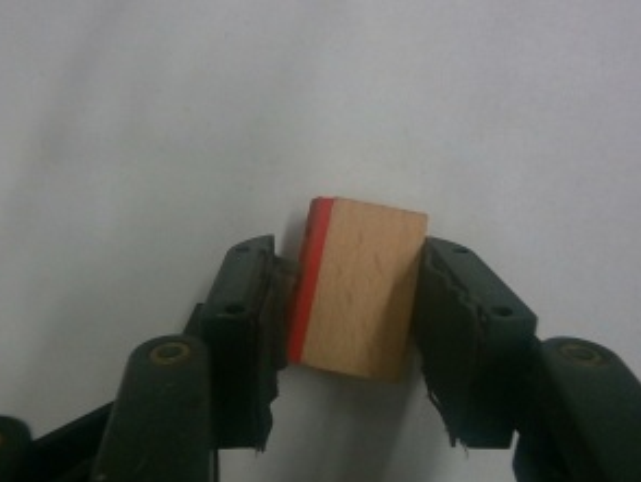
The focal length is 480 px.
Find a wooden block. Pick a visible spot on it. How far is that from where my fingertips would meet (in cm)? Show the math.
Where the fingertips would meet: at (343, 293), depth ≈ 11.4 cm
Wooden block: at (365, 236), depth ≈ 9.1 cm
Forward = object depth − fingertip depth = 9.1 − 11.4 = -2.3 cm
Right of the fingertips ≈ 0.2 cm
Down from the fingertips ≈ -1.2 cm
Total distance = √(forward² + right² + down²) = √((-2.3)² + 0.2² + (-1.2)²) = 2.6 cm
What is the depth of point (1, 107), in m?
0.119
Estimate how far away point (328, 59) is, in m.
0.121
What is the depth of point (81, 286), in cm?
11.2
